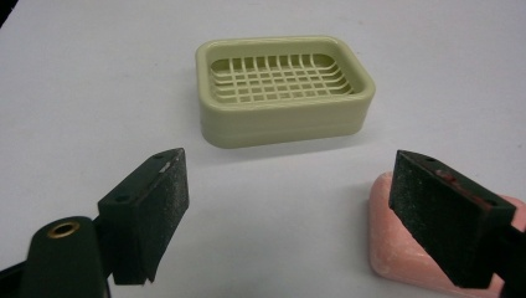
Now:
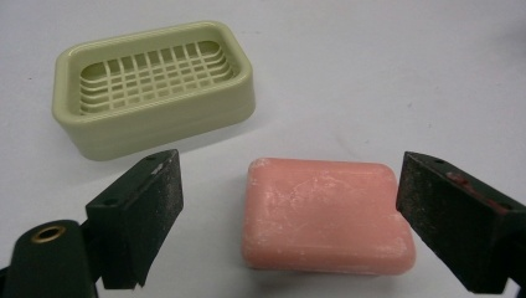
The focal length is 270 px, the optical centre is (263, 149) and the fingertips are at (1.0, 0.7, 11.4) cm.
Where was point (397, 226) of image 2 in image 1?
out of view
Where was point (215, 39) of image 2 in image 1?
[330, 54]
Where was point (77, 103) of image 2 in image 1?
[212, 92]
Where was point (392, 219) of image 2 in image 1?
out of view
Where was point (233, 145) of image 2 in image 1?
[345, 156]
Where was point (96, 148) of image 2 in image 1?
[223, 135]
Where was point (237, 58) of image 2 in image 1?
[359, 76]
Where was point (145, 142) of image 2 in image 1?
[264, 138]
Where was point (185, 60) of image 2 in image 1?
[300, 68]
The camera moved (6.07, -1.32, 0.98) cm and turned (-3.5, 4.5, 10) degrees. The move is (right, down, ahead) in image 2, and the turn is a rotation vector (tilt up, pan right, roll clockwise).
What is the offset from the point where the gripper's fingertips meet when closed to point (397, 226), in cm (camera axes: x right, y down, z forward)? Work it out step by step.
Match in image 1: out of view, so can't triangulate
Depth by eye ≈ 11.9 cm
Right of the camera = (x − centre x) × depth / focal length = (397 − 263) × 11.9 / 270 = 5.9 cm
Down from the camera = (y − centre y) × depth / focal length = (226 − 149) × 11.9 / 270 = 3.4 cm
Offset = (right, down, depth) − fingertips = (5.9, 3.4, 11.9) − (1.0, 0.7, 11.4) = (4.9, 2.7, 0.5) cm
Would the fingertips close on that exact spot? no
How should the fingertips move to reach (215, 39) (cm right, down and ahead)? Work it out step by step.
Match in image 1: (330, 54)
Lens distortion: small
With the camera's turn undone = (330, 54) rotated by (3.5, -4.5, -10) degrees = (290, 28)
Parallax in x = 290 − 215 = 75 px
Pixels from centre = 290 − 263 = 27 px
Depth = (focal length × move right − pixels from centre × move ahead) / parallax = (270 × 6.07 − 27 × 0.98) / 75 = (1638.9 − 26.46) / 75 = 1612.44 / 75 = 21.5 cm
Right of the camera = (x − centre x) × depth / focal length = (215 − 263) × 21.5 / 270 = -3.8 cm
Down from the camera = (y − centre y) × depth / focal length = (39 − 149) × 21.5 / 270 = -8.8 cm
Offset = (right, down, depth) − fingertips = (-3.8, -8.8, 21.5) − (1.0, 0.7, 11.4) = (-4.8, -9.5, 10.1) cm
Would the fingertips close on that exact spot? no
